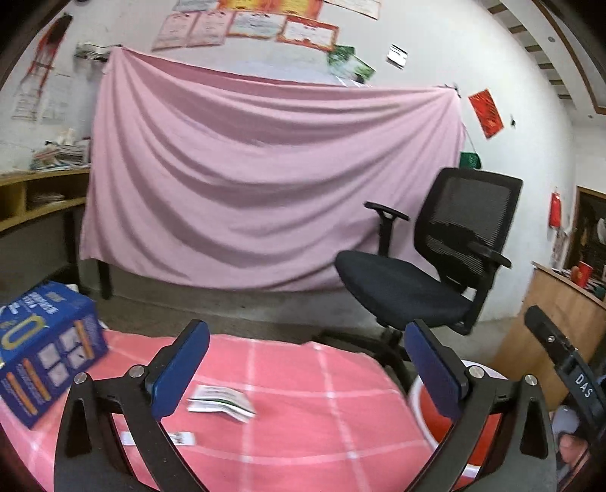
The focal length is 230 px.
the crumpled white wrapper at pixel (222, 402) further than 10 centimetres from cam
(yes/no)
Yes
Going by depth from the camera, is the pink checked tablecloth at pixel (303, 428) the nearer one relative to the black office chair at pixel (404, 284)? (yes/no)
Yes
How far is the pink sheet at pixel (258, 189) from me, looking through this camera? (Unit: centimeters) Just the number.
89.4
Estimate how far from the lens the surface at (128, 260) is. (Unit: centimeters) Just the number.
82.6
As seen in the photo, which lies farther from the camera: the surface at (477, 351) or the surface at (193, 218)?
surface at (477, 351)
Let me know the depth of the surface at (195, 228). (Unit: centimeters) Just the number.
87.9
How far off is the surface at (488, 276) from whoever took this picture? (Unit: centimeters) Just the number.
47.7
